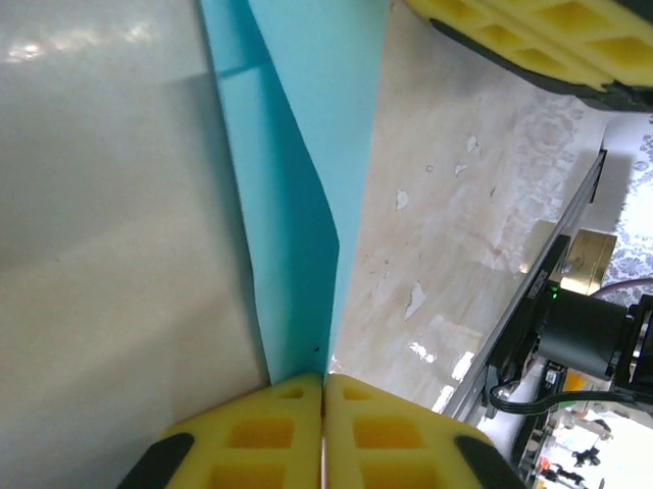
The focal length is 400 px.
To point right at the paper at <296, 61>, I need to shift 0.4 cm left and 7.1 cm up.
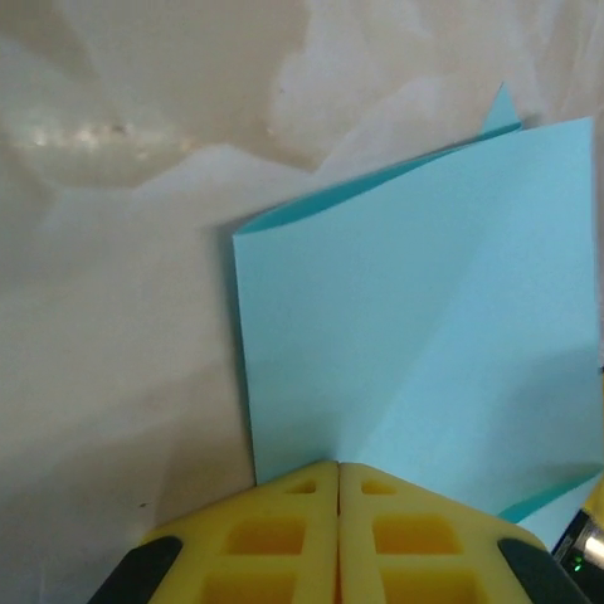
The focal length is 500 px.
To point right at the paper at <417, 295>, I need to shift 1.4 cm right and 3.3 cm up.
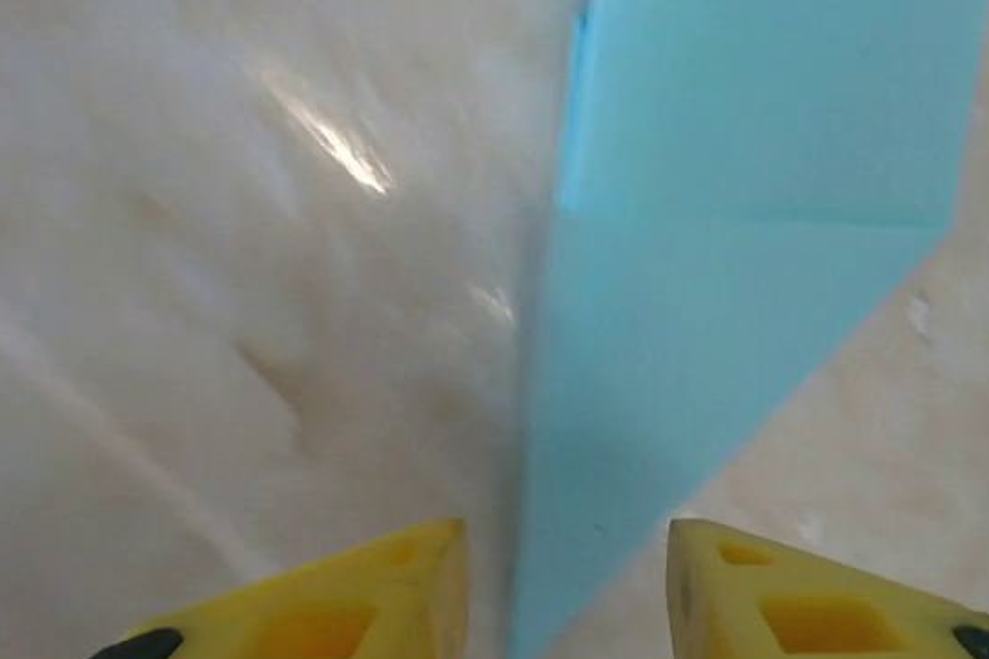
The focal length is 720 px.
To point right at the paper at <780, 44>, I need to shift 4.7 cm right and 5.2 cm up.
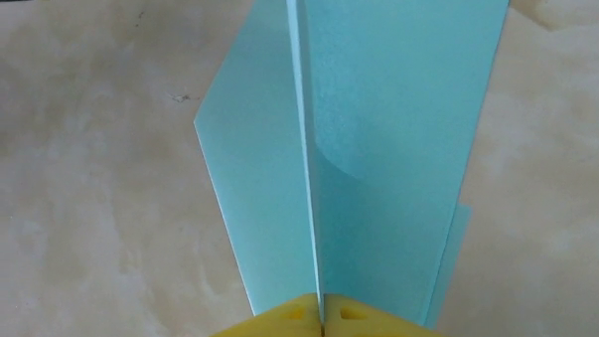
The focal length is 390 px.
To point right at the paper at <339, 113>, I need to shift 0.7 cm right and 3.1 cm up.
